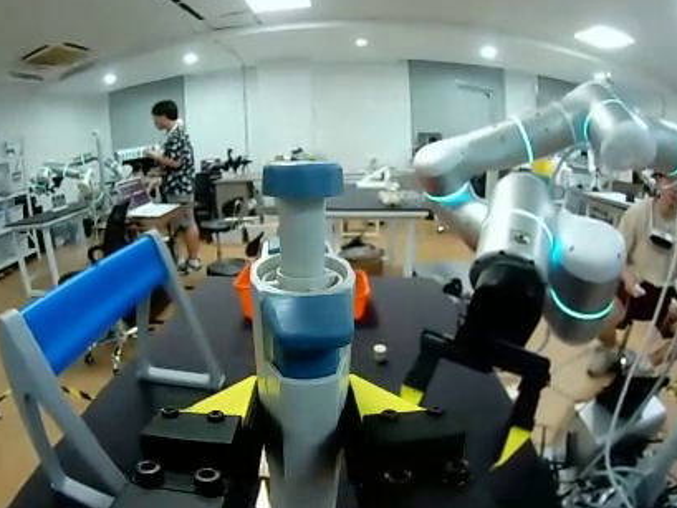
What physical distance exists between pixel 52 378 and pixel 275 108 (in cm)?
537.5

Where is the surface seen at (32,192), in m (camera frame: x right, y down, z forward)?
(-4.222, -0.854, 3.457)

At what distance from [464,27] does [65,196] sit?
16.182 feet

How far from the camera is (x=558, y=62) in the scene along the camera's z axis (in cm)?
389.0

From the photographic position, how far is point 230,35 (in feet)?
11.004

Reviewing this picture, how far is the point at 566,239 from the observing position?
0.365 m

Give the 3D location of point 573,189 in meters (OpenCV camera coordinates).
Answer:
(2.868, -0.750, 3.514)

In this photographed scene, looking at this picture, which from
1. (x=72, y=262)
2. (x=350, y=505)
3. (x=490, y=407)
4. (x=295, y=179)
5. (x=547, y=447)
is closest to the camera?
(x=295, y=179)

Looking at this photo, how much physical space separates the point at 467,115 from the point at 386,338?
5.531 m

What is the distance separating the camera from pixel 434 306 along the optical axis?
0.834 m

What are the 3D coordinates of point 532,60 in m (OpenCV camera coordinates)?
(2.981, -2.824, 4.083)

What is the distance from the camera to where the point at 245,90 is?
515.1 centimetres

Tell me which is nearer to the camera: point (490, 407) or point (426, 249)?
point (490, 407)

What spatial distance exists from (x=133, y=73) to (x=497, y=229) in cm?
571.1

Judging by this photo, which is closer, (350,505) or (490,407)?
(350,505)

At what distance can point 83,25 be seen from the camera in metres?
2.183

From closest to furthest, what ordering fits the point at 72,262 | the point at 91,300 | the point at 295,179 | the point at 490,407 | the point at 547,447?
the point at 295,179
the point at 91,300
the point at 490,407
the point at 547,447
the point at 72,262

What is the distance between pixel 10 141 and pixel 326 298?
543.5cm

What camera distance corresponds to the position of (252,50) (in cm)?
408.5

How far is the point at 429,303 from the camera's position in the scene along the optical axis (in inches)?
33.39

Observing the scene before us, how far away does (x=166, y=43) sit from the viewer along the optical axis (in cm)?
329.4

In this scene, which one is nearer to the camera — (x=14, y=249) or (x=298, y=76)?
(x=14, y=249)

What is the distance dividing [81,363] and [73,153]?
15.408 ft
